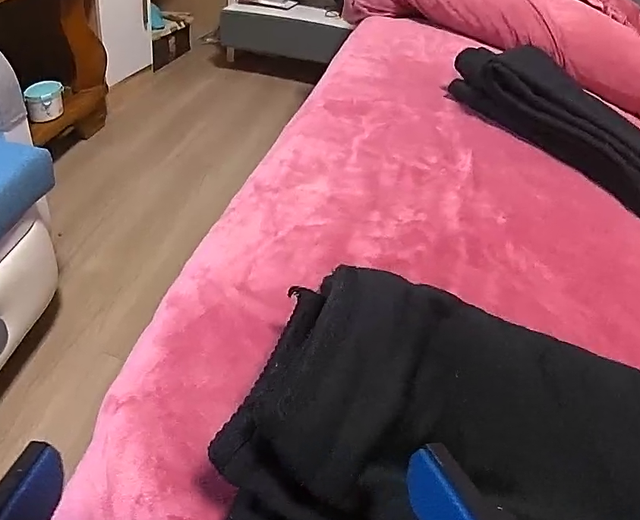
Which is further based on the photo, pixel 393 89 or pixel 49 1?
pixel 49 1

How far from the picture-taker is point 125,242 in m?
0.946

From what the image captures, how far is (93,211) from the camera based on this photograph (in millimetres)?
1004

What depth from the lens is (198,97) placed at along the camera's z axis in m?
1.489

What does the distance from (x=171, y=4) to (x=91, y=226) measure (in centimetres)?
140.4

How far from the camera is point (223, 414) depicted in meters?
0.231

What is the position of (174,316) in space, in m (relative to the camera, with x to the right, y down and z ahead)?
(-0.091, 0.035, 0.282)

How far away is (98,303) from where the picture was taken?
2.670 feet

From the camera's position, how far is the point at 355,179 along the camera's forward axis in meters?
0.417

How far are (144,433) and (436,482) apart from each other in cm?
16.7

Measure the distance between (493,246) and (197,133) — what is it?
44.36 inches

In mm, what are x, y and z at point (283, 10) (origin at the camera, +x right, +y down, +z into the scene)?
(-96, -923, 1543)

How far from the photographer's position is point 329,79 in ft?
1.959

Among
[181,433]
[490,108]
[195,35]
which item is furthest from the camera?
[195,35]

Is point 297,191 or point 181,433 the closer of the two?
point 181,433

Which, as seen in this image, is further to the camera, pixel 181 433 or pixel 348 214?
pixel 348 214

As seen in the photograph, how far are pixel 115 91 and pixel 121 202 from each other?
21.55 inches

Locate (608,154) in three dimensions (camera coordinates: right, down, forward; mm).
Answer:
(343, -131, 464)

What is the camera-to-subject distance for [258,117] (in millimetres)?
1428

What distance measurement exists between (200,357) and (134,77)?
4.826 feet

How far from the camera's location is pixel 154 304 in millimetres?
840

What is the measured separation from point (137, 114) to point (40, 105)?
0.402m

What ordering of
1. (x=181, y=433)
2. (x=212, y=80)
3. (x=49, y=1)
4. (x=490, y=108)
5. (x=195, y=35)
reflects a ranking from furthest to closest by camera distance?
(x=195, y=35) → (x=212, y=80) → (x=49, y=1) → (x=490, y=108) → (x=181, y=433)
